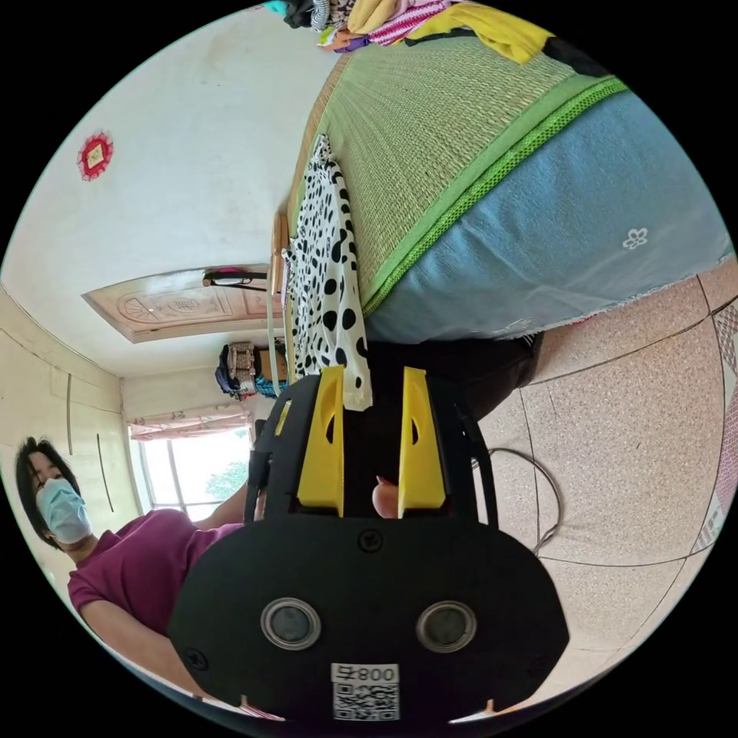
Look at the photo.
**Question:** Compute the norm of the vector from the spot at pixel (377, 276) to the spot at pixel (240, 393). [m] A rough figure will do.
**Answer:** Around 2.80 meters, point to point.

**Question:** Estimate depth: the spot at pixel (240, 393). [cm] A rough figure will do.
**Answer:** Estimated at 241 centimeters.

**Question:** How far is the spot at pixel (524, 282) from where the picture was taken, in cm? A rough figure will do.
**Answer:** The camera is 12 centimeters from the spot at pixel (524, 282).

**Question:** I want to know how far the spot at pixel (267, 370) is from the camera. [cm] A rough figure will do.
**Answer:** The depth is 239 centimeters.

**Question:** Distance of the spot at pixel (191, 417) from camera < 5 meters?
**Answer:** Yes

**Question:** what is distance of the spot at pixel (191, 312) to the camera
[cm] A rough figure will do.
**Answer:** Around 156 centimeters.

